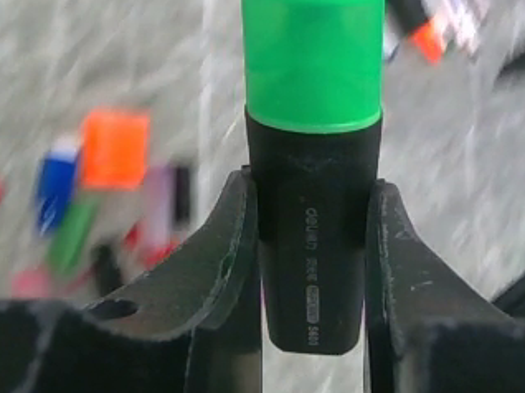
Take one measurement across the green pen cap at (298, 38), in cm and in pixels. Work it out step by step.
Real size ≈ 2.6 cm
Edges: (245, 38), (382, 38)
Apparent size = 382 - 245 = 137 px
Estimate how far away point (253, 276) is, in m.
0.088
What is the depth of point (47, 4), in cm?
28.7
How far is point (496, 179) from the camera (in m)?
0.493
